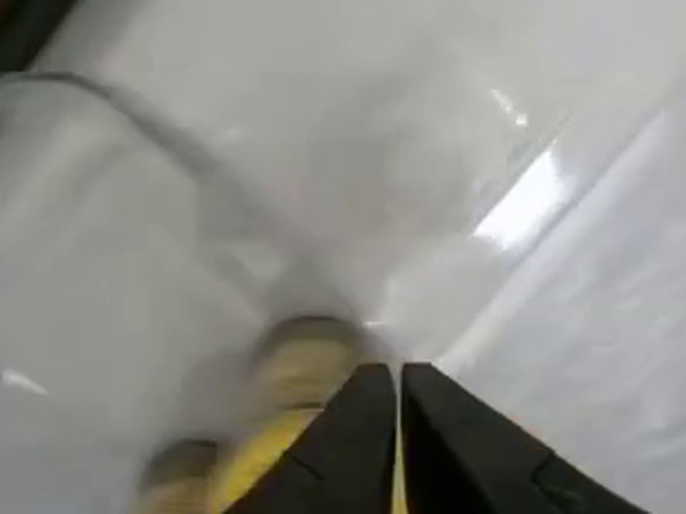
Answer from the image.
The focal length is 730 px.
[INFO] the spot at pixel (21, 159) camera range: 259 mm
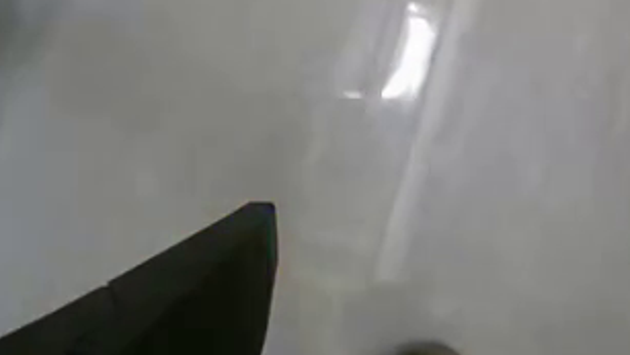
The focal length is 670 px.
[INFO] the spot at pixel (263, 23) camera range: 305 mm
